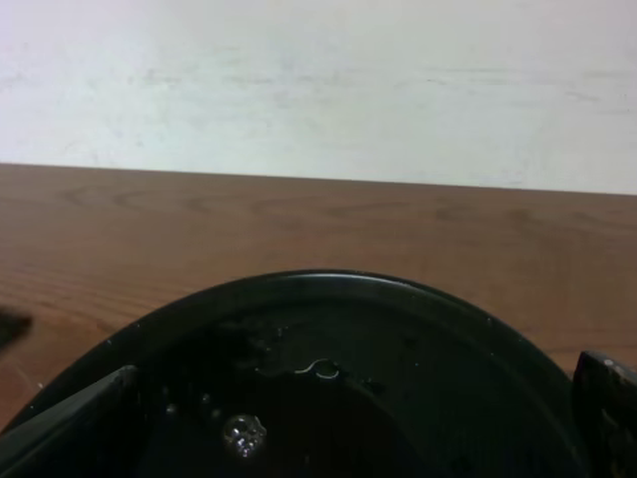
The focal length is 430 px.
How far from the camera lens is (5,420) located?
303 mm

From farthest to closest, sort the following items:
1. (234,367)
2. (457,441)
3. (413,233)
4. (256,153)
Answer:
(256,153) > (413,233) > (234,367) > (457,441)

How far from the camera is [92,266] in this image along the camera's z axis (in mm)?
465

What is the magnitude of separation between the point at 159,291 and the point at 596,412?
394mm

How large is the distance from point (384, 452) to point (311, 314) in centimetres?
13.1

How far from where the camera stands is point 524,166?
22.63 inches

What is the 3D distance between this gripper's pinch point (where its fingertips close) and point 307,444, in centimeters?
19.0

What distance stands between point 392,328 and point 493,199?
31.2 cm

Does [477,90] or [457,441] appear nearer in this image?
[457,441]

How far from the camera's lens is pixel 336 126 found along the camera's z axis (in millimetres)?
588

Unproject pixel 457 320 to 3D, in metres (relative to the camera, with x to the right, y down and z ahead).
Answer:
(0.110, 0.064, 0.334)

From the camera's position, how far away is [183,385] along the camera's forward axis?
307 mm

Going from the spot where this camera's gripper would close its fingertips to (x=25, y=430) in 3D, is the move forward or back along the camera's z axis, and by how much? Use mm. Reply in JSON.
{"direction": "back", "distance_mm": 24}

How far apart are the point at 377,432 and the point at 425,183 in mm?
420

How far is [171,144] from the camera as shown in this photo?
2.146ft

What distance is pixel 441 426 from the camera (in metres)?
0.269

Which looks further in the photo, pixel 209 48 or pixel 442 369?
pixel 209 48

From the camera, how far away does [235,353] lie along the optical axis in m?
0.329

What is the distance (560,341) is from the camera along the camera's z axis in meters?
0.333

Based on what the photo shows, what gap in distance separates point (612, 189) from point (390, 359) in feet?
1.496

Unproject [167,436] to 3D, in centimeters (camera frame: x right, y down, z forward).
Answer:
(-9.3, 12.2, 27.2)

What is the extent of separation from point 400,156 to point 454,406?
0.396m

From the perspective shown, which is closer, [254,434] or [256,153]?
[254,434]

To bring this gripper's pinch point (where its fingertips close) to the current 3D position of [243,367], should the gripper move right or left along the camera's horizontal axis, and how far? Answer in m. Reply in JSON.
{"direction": "left", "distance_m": 0.060}

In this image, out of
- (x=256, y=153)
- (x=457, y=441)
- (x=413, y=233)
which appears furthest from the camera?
(x=256, y=153)

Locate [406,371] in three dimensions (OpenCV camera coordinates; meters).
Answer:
(0.064, 0.095, 0.306)

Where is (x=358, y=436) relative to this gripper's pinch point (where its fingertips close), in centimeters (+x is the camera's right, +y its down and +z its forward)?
(1.9, 8.8, 17.1)
